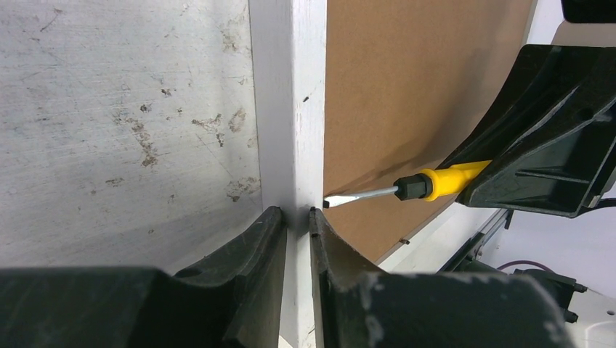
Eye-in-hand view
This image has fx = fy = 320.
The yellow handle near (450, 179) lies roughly 4.0 inches from the fingertips.
